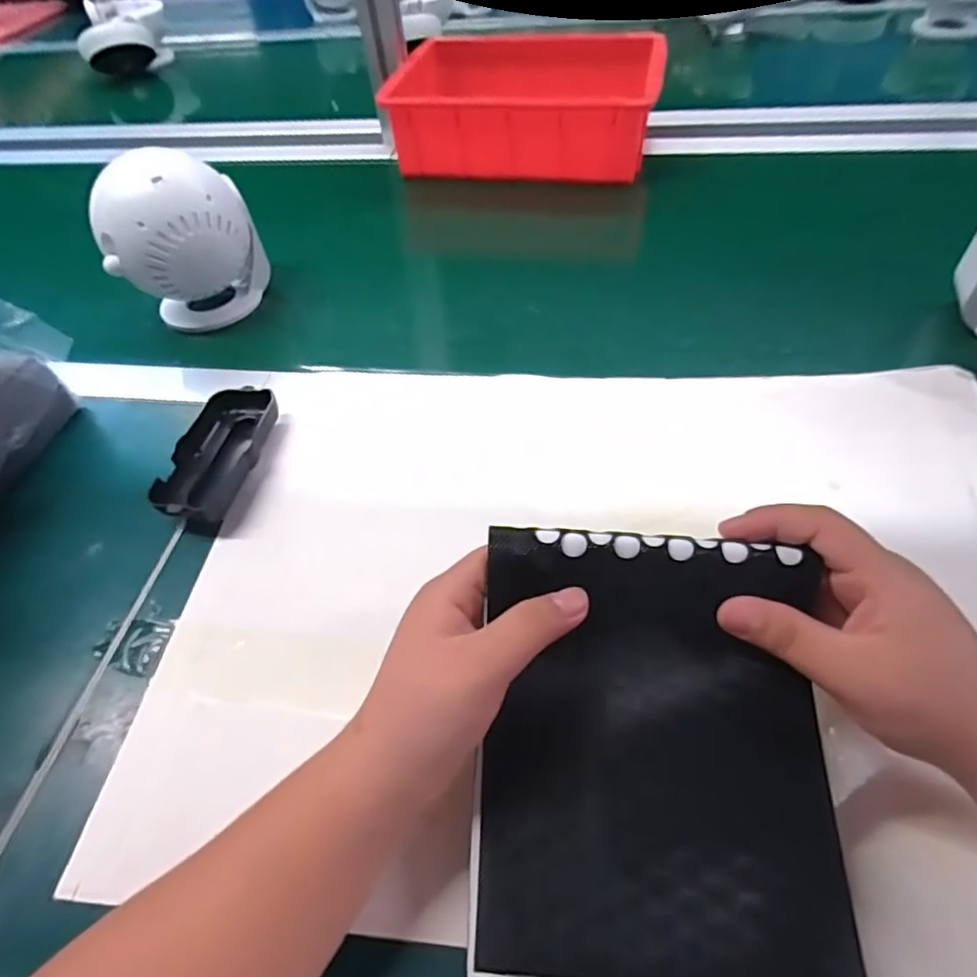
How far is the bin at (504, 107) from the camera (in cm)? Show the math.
Opposite edges: (375, 99), (658, 99)
True size ~ 32.4 cm
Apparent size = 658 - 375 = 283 px
Focal length ~ 590 px
Distance = focal length * true size / apparent size = 590 * 32.4 / 283 = 67.5 cm
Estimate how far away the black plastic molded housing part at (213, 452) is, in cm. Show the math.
Opposite edges: (269, 390), (190, 527)
True size ~ 11.2 cm
Apparent size = sqrt((269 - 190)**2 + (527 - 390)**2) = 158 px
Distance = focal length * true size / apparent size = 590 * 11.2 / 158 = 41.8 cm
